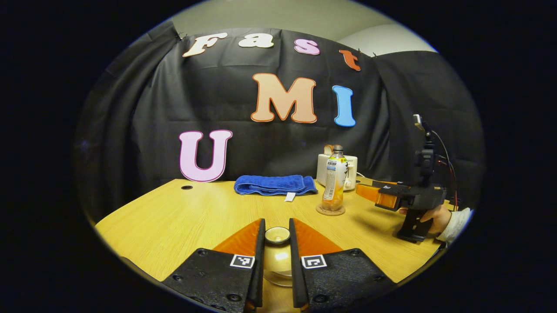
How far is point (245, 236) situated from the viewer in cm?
10.8

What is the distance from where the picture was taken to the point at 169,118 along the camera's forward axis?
0.586 meters

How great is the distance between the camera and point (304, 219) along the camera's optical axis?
314 mm

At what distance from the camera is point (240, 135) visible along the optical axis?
2.258ft

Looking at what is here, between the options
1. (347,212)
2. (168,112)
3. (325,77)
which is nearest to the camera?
(347,212)

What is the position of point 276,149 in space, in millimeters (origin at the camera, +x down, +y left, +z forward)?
(-56, 3, 727)

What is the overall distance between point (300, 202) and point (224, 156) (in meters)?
0.457

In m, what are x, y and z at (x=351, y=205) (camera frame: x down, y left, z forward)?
(0.170, -0.236, 0.378)

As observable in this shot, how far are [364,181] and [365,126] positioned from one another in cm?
41.6

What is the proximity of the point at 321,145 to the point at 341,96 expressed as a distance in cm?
40.7

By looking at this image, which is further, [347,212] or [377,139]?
[377,139]

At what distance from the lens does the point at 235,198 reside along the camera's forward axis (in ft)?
1.490

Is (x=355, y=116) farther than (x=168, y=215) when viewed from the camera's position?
Yes

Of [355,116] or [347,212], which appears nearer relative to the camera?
[347,212]

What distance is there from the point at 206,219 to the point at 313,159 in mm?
622

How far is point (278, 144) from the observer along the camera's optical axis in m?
0.724

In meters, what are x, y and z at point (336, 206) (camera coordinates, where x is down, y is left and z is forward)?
(0.150, -0.164, 0.341)

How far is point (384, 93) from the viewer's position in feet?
2.166

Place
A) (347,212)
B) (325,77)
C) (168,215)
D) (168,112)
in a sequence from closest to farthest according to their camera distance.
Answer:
1. (168,215)
2. (347,212)
3. (168,112)
4. (325,77)

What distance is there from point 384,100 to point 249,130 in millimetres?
924

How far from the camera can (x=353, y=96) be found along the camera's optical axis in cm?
77.4

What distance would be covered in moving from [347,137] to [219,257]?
87.8cm

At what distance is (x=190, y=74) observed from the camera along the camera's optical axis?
580 mm
